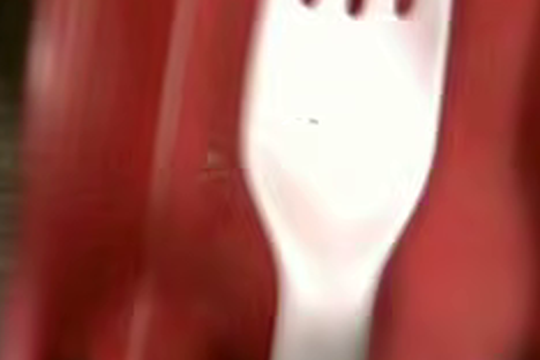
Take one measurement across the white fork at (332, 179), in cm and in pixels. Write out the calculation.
Real size ≈ 2.3 cm
Edge pixels: (246, 168), (420, 191)
Size in pixels = √((420 - 246)² + (191 - 168)²) = 176 px
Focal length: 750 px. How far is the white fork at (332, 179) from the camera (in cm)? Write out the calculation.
Depth = focal length · real size / size in pixels = 750 · 2.3 / 176 = 9.8 cm
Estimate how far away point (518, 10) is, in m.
0.101
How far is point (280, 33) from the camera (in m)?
0.097
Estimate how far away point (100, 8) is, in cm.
9.5
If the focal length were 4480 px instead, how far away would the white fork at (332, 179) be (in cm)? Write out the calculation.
Depth = focal length · real size / size in pixels = 4480 · 2.3 / 176 = 58.5 cm
